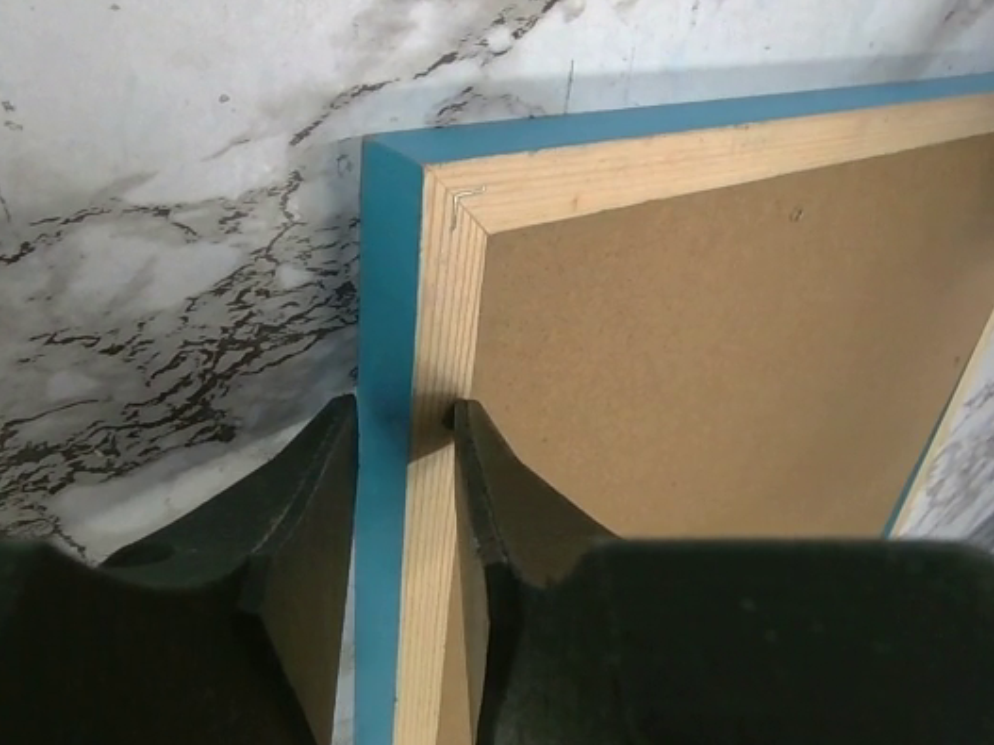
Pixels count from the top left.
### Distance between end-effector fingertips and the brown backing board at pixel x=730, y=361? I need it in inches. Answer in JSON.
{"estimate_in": 4.7}

